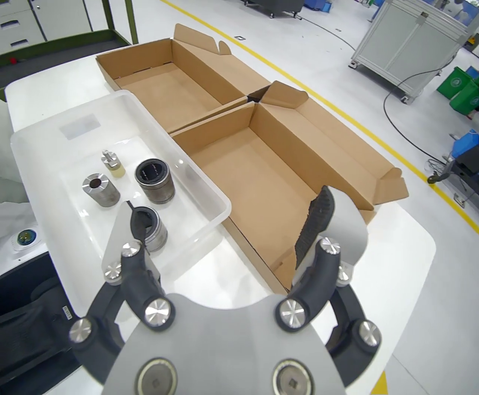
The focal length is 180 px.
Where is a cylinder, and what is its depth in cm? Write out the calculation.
Position in the image: (97, 185)
Endpoints: (88, 176), (115, 204)
Span in pixels = √((115 - 88)² + (204 - 176)²) = 39 px
Actual span ≈ 6.0 cm
Distance from the camera = focal length × actual span / span in pixels = 180 × 6.0 / 39 = 27.7 cm
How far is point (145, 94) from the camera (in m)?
0.455
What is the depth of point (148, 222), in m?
0.250
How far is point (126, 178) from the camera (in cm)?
34.2
